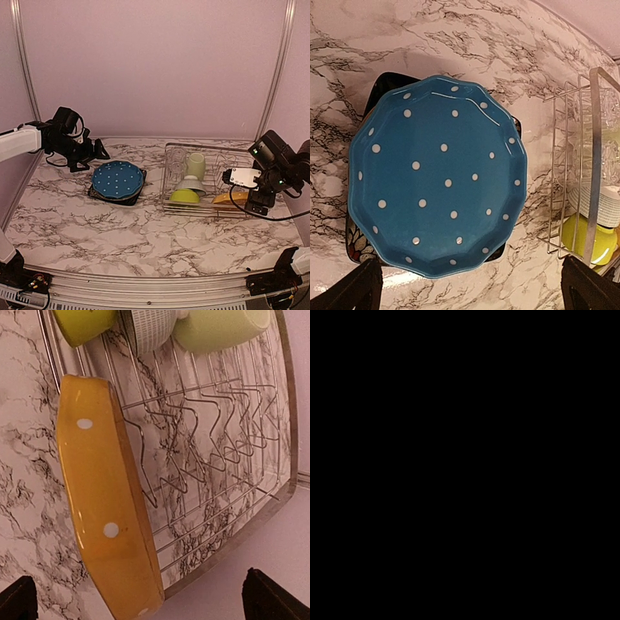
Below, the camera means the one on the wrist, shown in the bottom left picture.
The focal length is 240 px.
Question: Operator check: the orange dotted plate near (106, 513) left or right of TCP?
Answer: left

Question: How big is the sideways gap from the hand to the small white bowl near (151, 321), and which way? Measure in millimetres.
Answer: right: 10mm

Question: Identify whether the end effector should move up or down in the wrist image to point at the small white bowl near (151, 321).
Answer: up

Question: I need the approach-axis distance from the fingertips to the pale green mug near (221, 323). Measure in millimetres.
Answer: 189mm

